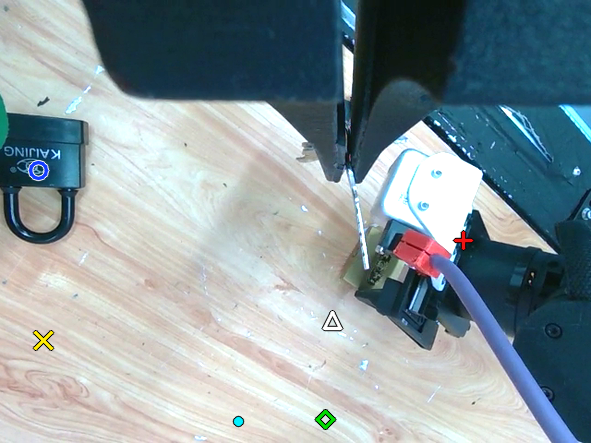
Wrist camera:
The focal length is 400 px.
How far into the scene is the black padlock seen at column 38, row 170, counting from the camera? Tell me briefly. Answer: Around 27.7 cm.
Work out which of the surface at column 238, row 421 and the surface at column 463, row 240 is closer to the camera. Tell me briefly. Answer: The surface at column 463, row 240, I think.
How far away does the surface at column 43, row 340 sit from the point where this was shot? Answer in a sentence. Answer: Its depth is about 31.1 cm.
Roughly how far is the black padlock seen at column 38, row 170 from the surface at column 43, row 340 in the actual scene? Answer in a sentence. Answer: It comes to 12.9 cm.
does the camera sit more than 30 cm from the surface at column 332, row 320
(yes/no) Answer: yes
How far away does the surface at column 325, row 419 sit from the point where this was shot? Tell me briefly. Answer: 37.9 cm from the camera.
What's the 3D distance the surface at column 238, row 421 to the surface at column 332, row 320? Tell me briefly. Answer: roughly 12.2 cm
